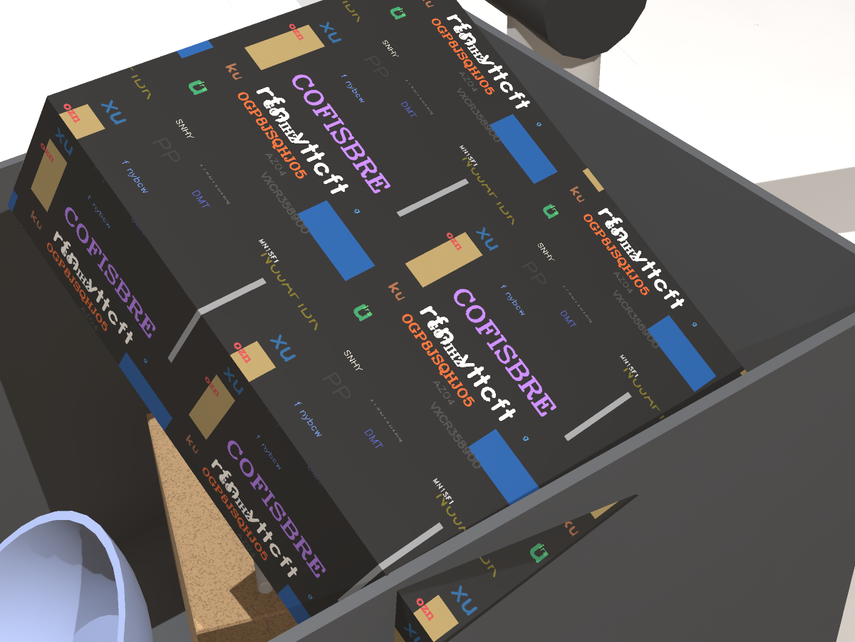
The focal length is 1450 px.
Which has the lower depth value, point 782,476 or point 45,466?
Options: point 782,476 | point 45,466
Answer: point 782,476
Estimate the distance from the camera to point 457,15.
Options: 20 inches | 13 inches | 8 inches | 5 inches
Answer: 20 inches
I need to know: is point 175,592 over 40 inches from the camera?
Options: No | Yes
Answer: No
By how much does the camera's distance to point 467,3 exceed its distance to point 714,614?
Options: 39 inches | 63 inches | 101 inches | 24 inches
Answer: 24 inches
Along the viewing direction, how far away is point 243,640?
Options: 21 inches | 134 inches | 72 inches | 39 inches
Answer: 21 inches
What's the length of the vector from point 243,640 to point 457,15?
Options: 86 inches | 20 inches | 41 inches | 9 inches
Answer: 9 inches
